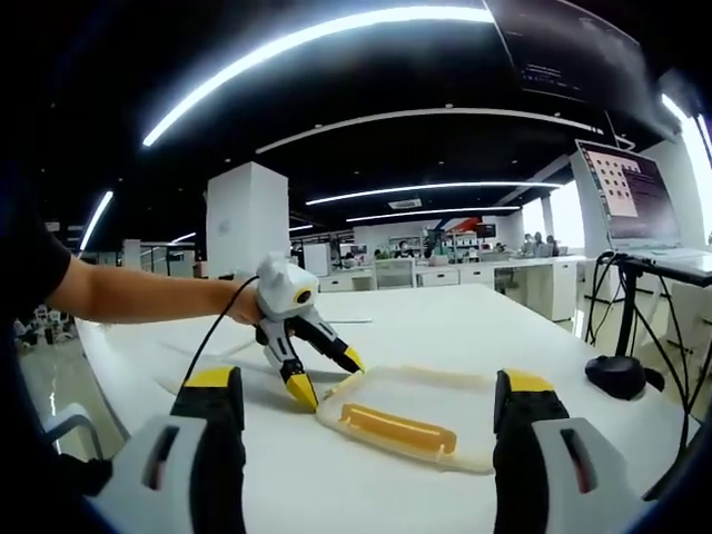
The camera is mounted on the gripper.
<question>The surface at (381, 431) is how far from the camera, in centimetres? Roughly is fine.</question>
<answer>17 centimetres.</answer>
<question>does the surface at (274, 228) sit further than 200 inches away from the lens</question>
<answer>No.</answer>
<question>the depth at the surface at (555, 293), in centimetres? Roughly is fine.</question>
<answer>209 centimetres.</answer>
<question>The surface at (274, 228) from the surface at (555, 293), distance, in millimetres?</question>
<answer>4053 millimetres.</answer>
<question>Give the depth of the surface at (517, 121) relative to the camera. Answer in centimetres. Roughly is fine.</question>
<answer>231 centimetres.</answer>
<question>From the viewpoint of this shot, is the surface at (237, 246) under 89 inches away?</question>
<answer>No.</answer>
